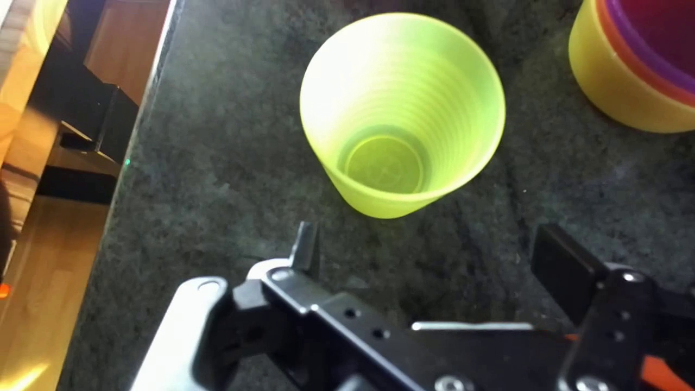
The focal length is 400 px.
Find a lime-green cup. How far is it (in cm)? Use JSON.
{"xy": [402, 95], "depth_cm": 19.9}
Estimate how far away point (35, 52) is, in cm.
39.7
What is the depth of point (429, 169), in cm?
22.4
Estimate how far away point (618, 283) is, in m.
0.11
